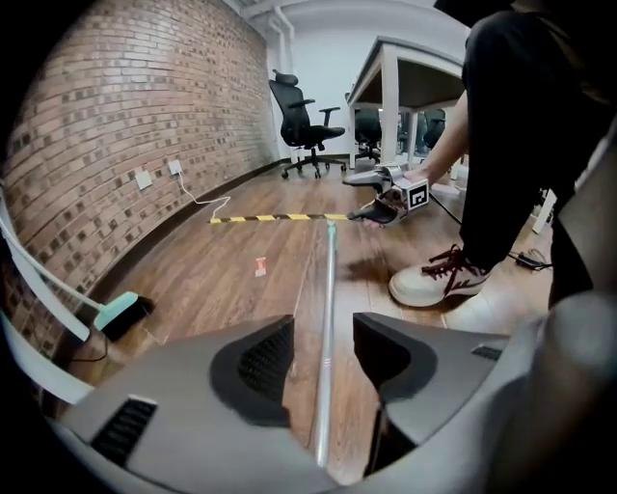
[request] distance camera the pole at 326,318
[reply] Estimated at 0.9 ft.
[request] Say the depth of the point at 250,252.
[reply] It's about 1.6 ft away.
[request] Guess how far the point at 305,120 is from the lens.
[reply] Its depth is about 4.0 ft.
